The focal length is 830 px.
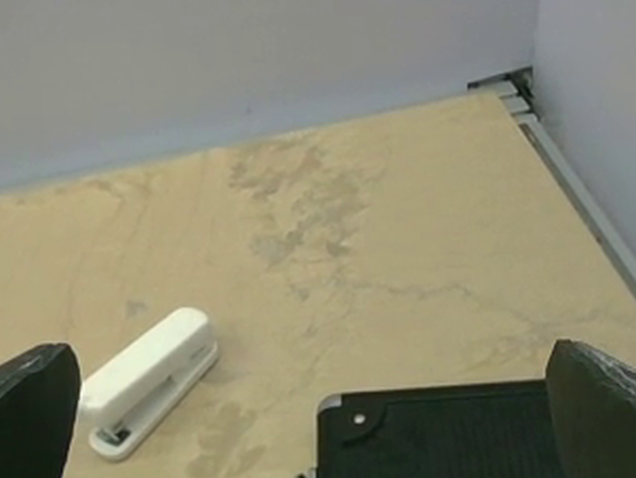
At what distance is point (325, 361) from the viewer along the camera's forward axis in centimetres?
54.6

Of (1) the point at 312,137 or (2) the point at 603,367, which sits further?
(1) the point at 312,137

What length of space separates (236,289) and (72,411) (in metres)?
0.457

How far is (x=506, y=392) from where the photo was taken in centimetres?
43.4

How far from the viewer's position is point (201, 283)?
2.019ft

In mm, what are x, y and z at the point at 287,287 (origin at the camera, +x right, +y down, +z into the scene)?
(-22, 35, 601)

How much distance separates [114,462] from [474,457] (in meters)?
0.227

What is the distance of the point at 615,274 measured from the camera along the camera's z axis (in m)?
0.572

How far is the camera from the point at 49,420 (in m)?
0.135

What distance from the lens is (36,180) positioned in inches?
29.19

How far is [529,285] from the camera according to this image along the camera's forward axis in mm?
575

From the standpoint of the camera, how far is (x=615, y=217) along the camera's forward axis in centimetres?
67.4

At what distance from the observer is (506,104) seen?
2.501 feet

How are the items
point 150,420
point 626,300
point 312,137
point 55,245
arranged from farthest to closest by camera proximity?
1. point 312,137
2. point 55,245
3. point 626,300
4. point 150,420

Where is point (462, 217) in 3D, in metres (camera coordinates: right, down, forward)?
(0.110, -0.016, 0.636)

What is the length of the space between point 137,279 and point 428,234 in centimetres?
22.2

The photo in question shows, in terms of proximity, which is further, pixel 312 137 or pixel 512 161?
pixel 312 137

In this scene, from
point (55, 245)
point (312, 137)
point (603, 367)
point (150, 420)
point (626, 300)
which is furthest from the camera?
point (312, 137)

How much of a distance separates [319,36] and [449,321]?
30.2cm

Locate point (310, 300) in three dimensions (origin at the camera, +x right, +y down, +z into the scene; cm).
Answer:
(-0.5, 4.4, 58.9)

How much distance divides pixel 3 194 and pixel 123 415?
32.3 centimetres

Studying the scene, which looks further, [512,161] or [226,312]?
[512,161]

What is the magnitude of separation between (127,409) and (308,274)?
0.175 m
